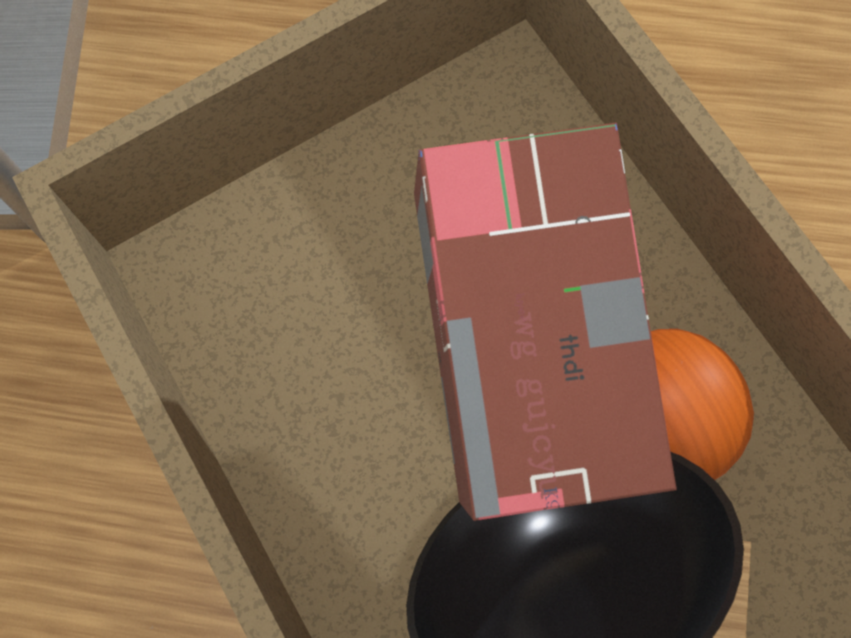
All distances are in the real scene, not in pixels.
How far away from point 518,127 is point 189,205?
0.163 meters

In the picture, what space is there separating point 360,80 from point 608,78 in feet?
0.381

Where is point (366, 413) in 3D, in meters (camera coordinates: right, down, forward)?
(-0.027, 0.042, 0.504)

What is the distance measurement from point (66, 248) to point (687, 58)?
12.13 inches

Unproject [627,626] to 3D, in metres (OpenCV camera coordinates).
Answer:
(0.072, 0.110, 0.402)

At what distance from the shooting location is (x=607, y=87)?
20.27 inches

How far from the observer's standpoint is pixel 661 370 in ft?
1.426

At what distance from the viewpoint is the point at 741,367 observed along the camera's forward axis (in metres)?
0.498

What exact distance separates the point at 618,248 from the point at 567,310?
0.026m

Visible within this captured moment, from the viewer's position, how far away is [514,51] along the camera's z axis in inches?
22.06

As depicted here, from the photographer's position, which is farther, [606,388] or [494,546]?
[494,546]

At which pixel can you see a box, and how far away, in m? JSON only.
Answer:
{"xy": [541, 322], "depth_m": 0.365}

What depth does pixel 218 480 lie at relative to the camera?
1.541 ft

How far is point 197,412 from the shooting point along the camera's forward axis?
0.510 meters

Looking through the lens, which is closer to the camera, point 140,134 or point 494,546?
point 494,546

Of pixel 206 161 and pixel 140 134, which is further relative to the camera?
pixel 206 161

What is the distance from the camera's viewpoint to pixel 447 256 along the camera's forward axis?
1.201 feet

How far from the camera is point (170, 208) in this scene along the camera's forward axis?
538 millimetres
